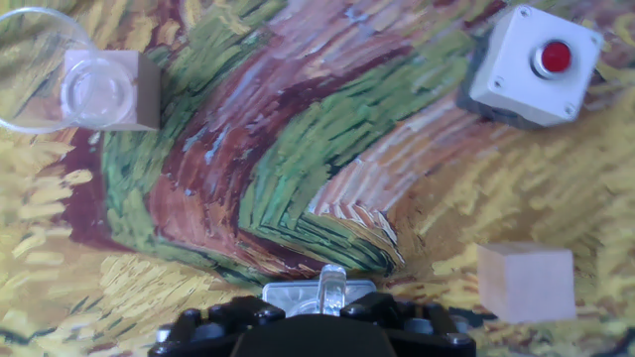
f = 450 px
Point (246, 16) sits 41 cm from the camera.
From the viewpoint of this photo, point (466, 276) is 43 cm away.
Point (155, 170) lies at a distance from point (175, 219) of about 5 cm.
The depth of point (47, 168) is 40 cm.
